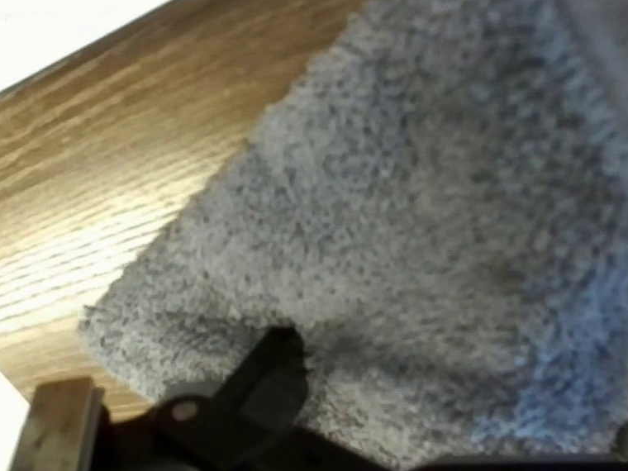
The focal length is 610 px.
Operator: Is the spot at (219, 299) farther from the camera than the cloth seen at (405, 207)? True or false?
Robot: True
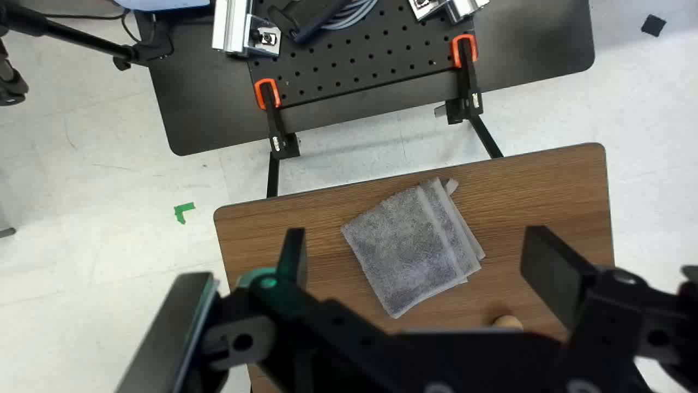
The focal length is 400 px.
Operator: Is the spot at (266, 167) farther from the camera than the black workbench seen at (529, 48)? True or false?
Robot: True
